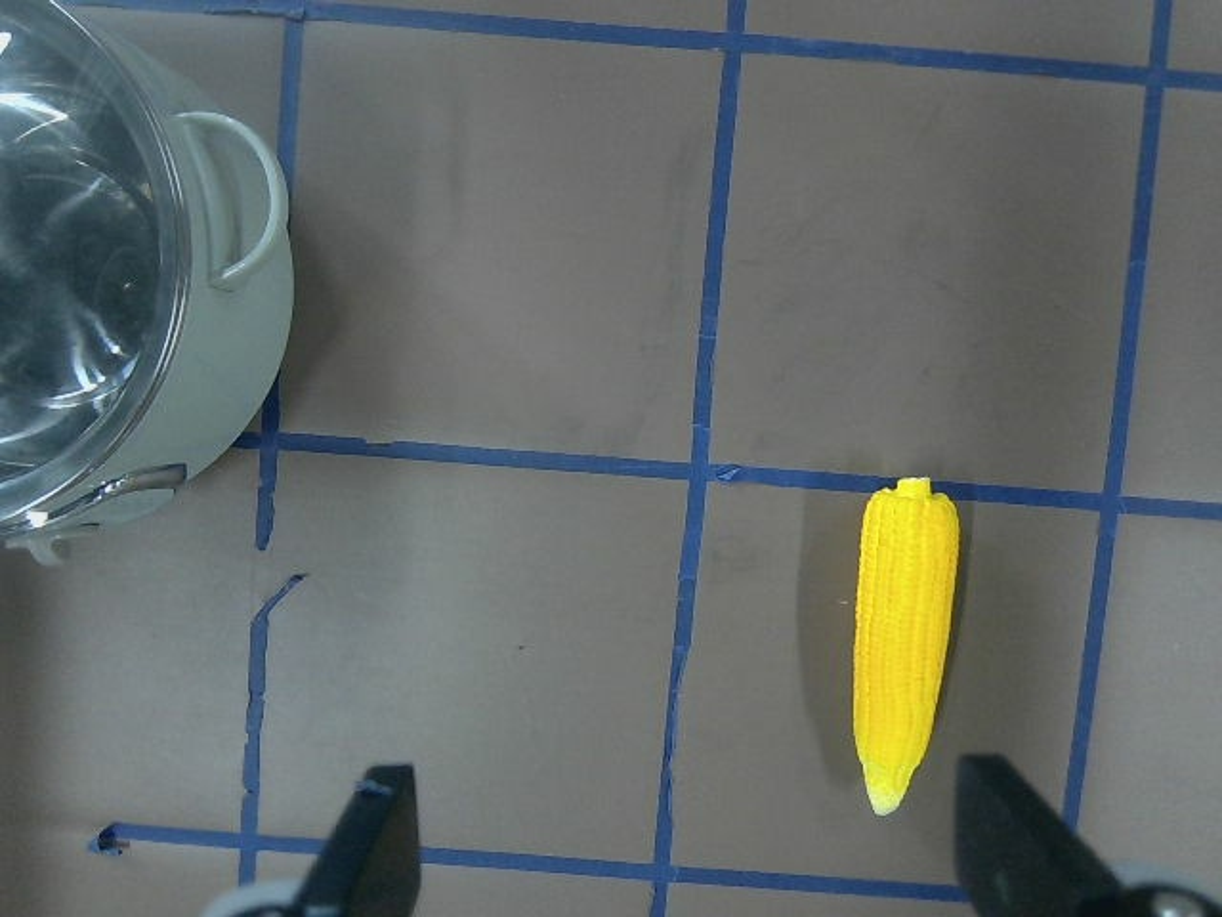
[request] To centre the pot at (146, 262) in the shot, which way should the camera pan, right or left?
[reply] left
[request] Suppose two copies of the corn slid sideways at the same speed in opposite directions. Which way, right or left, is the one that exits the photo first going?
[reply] right
